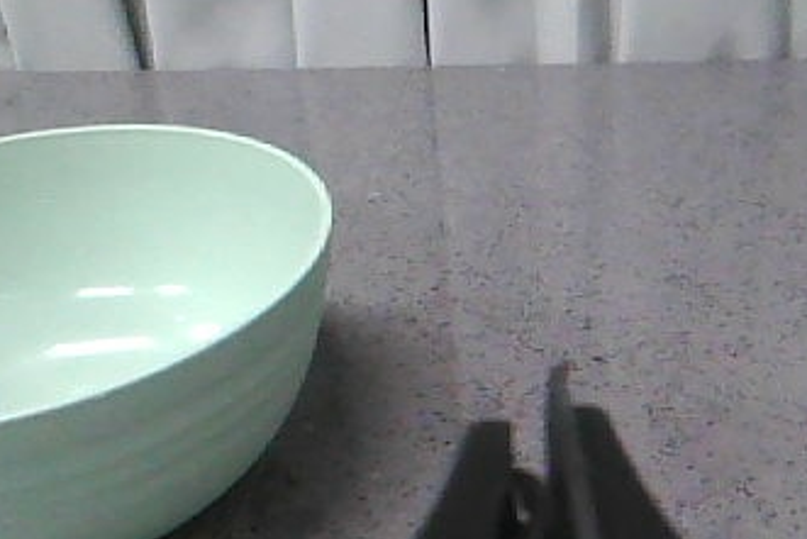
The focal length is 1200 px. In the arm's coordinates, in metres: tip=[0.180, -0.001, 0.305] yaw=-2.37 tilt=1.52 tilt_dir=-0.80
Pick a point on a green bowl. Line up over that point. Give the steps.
Green bowl: at (40, 428)
Where the gripper would land: below the image
Error right in the image ~ -0.132 m
Error up in the image ~ 0.160 m
Image right, in the arm's axes = (cos(yaw), sin(yaw)) = (cos(-2.37), sin(-2.37)) = (-0.717, -0.697)
Image up, in the arm's axes = (-sin(yaw), cos(yaw)) = (0.697, -0.717)
Move = error right * image right + error up * image up = -0.132 * (-0.717, -0.697) + 0.160 * (0.697, -0.717) = (0.206, -0.023) m
New position = tip + move = (0.180, -0.001) + (0.206, -0.023) = (0.386, -0.024) m
Distance to move = sqrt(0.206**2 + (-0.023)**2) = 0.207 m
Lined up to begin with (within 0.02 m)? 0.207 >= 0.02, so no
